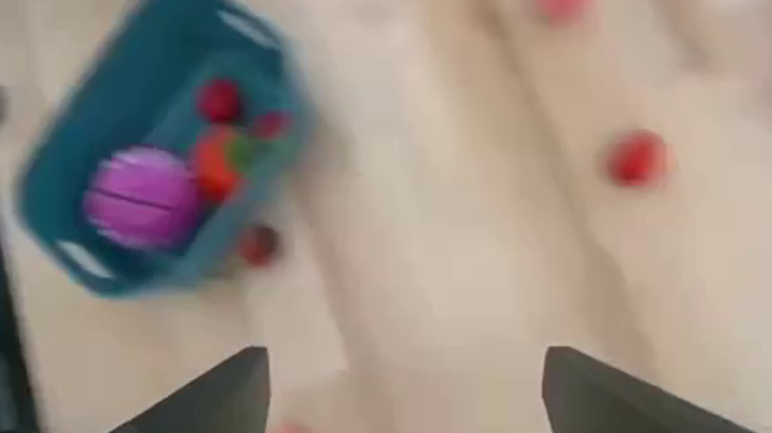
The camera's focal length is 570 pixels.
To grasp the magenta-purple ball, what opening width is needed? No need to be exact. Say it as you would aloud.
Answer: six centimetres
